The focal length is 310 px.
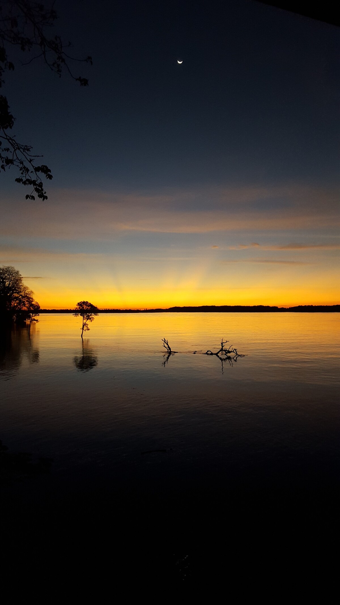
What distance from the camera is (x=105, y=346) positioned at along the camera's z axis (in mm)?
74562

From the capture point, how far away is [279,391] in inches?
1227

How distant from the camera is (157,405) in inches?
1019

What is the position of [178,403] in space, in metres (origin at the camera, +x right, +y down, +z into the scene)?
(0.74, 8.68, 26.55)

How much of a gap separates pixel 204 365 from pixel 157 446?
3004 centimetres

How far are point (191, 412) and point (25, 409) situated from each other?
13165mm

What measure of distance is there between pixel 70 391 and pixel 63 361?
21.1 m

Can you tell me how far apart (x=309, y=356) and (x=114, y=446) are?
47.6 m

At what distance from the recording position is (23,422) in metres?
21.4

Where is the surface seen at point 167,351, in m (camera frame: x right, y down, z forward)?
(-0.53, 9.77, 61.28)

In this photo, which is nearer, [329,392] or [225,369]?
[329,392]

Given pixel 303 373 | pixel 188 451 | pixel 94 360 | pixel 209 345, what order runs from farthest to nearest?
pixel 209 345
pixel 94 360
pixel 303 373
pixel 188 451

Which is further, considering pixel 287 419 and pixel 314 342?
pixel 314 342

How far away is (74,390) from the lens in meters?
31.1

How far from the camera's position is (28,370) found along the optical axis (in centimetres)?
4166

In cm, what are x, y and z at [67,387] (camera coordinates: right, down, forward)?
(-1081, 892, 3247)

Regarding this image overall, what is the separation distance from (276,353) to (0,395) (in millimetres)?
46450

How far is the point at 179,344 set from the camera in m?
75.2

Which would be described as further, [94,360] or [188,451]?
[94,360]

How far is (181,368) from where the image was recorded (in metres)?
44.4

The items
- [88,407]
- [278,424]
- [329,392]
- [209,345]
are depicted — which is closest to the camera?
[278,424]

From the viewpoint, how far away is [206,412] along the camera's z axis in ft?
78.4

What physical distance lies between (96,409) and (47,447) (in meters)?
7.70
